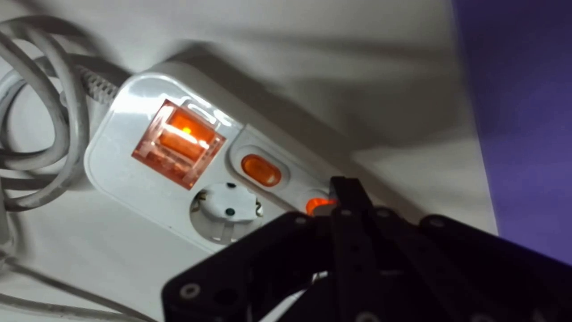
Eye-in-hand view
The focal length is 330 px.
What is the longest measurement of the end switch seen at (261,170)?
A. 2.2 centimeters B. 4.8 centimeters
A
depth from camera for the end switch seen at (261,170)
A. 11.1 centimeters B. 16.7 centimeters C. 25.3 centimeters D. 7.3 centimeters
B
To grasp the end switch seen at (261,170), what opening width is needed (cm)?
1.2 centimeters
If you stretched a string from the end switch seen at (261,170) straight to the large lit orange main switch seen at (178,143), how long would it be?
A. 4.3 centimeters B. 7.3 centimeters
A
